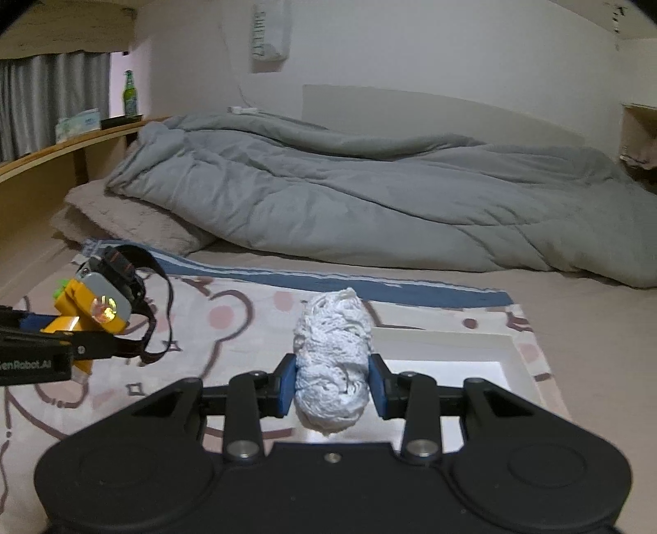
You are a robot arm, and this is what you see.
State how much farther from the camera the point at 410,143 is than the point at 113,211. A rough figure will do.

12 inches

How far away does the point at 472,250 sit from the point where this was shot? A rough figure will do.

25 inches

what is distance between the point at 113,211 and the point at 327,231
A rough figure will do.

21 inches

